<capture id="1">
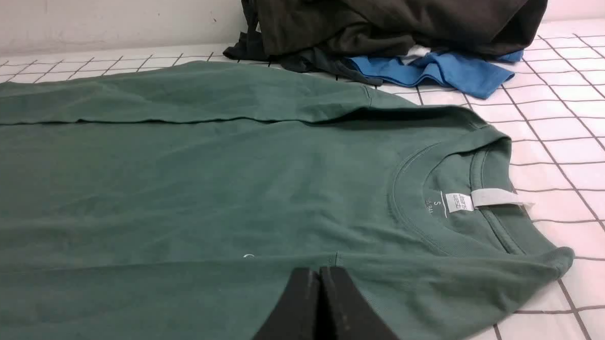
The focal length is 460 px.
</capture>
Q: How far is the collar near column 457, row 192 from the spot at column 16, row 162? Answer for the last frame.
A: 42.9 cm
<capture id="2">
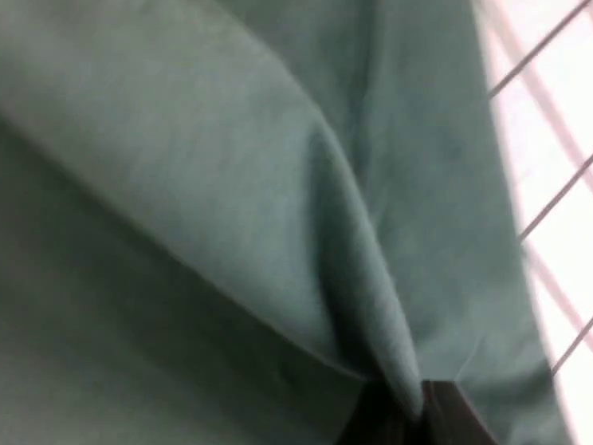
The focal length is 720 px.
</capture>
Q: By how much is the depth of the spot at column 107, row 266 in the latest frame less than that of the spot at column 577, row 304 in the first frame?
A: 7.6 cm
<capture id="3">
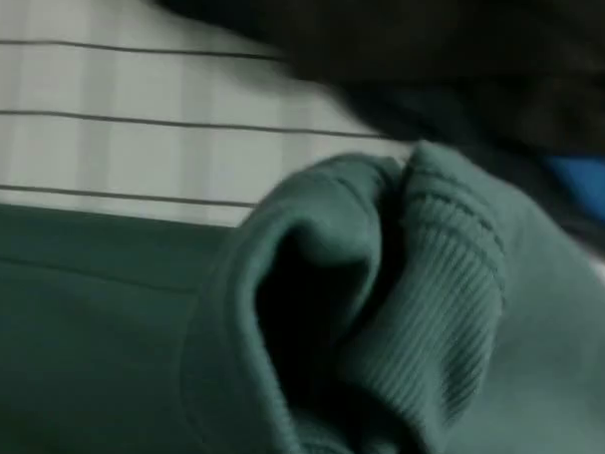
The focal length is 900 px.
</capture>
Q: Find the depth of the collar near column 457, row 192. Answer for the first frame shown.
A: 38.3 cm
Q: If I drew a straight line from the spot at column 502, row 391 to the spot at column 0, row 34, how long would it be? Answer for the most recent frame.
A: 36.1 cm
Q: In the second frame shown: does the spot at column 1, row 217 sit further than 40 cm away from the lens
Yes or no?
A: no
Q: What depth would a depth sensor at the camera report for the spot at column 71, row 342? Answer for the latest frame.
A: 37.8 cm
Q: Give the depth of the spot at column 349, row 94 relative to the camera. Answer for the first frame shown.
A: 50.9 cm
